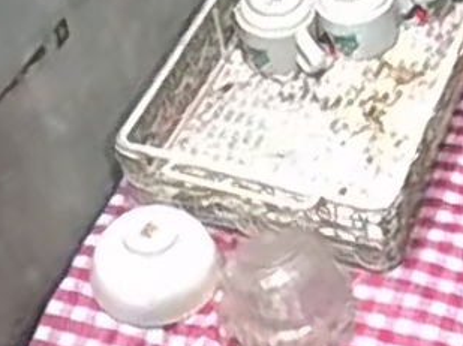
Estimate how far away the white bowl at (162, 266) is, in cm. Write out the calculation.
Edge pixels: (91, 266), (219, 266)
Real size ≈ 11.0 cm
Size in the image = 219 - 91 = 128 px
Focal length ≈ 1010 px
Distance = focal length * real size / size in the image = 1010 * 11.0 / 128 = 86.8 cm
